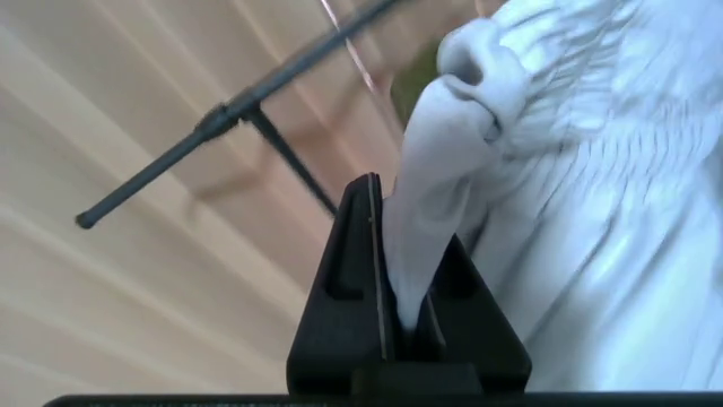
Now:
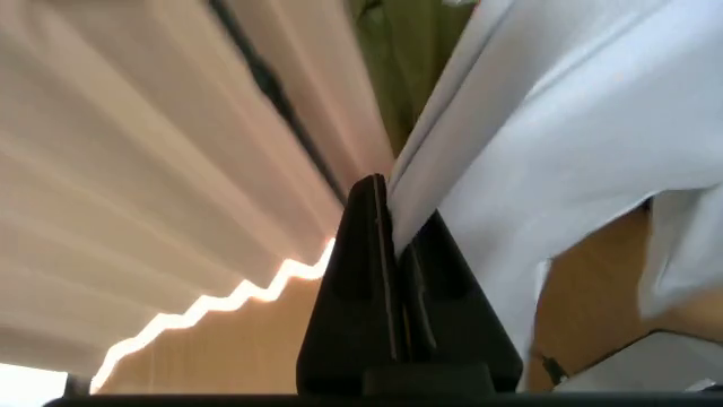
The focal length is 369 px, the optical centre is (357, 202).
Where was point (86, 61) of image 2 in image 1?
[222, 237]
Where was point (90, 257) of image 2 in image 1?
[204, 389]
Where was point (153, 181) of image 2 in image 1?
[260, 320]
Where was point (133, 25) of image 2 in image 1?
[256, 208]
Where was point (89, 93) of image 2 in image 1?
[221, 259]
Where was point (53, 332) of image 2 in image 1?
out of view
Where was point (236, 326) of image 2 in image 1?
out of view
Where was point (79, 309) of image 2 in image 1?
out of view
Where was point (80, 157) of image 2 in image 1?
[208, 307]
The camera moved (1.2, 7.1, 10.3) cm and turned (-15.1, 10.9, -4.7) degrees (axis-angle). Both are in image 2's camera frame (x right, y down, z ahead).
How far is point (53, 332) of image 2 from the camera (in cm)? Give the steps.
Match in image 1: out of view, so can't triangulate
Depth ≈ 113.2 cm
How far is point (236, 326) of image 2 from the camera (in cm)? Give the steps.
Match in image 1: out of view, so can't triangulate
Depth ≈ 125.3 cm
